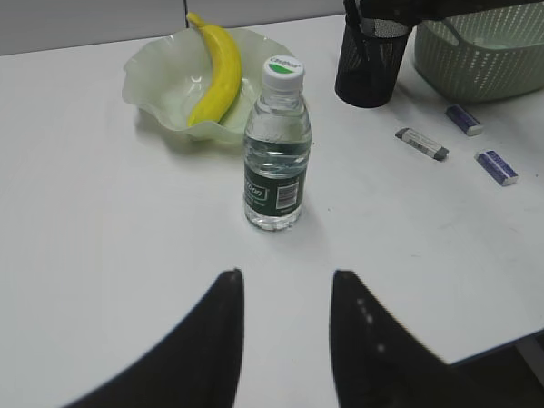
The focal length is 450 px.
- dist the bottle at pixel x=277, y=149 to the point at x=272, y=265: 11.6 cm
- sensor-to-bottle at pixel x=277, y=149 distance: 36.0 cm
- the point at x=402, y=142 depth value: 53.8 cm
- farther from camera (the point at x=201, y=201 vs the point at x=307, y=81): the point at x=307, y=81
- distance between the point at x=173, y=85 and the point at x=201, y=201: 19.4 cm
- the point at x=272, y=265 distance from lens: 41.6 cm
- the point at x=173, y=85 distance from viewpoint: 57.4 cm
